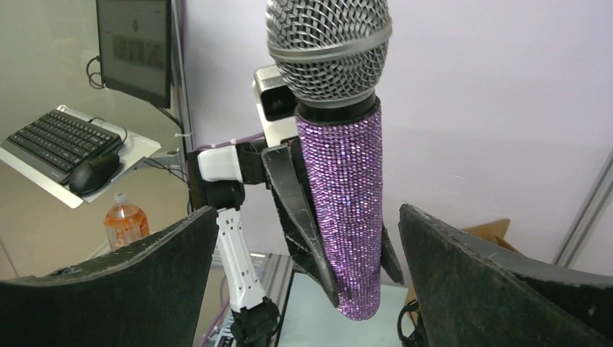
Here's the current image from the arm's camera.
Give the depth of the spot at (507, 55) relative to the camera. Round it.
0.64m from the camera.
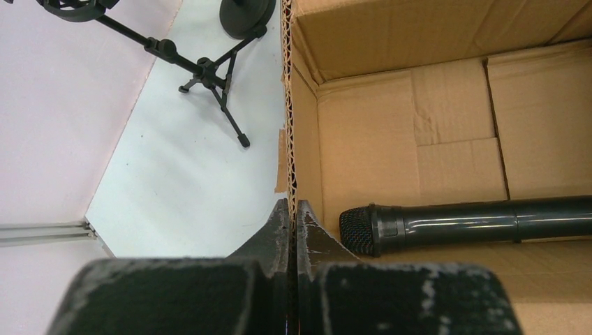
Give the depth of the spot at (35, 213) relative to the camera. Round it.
0.60m from the camera.
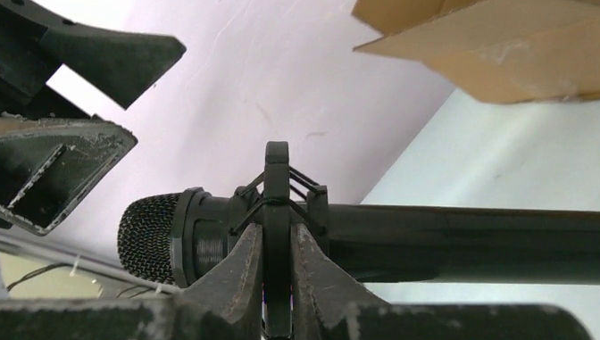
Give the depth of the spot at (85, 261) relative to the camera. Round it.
0.69m from the camera.
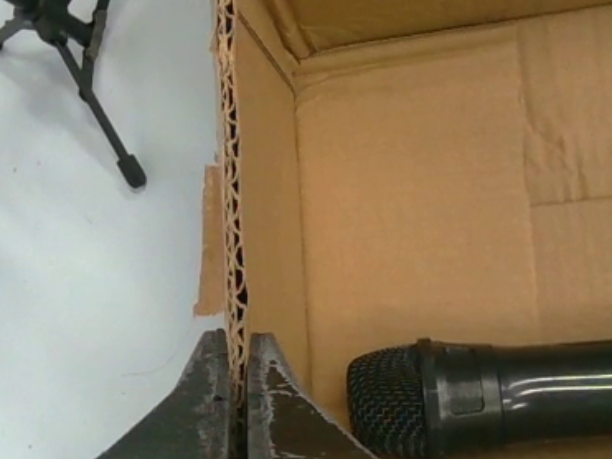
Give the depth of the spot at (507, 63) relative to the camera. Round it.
0.33m from the camera.
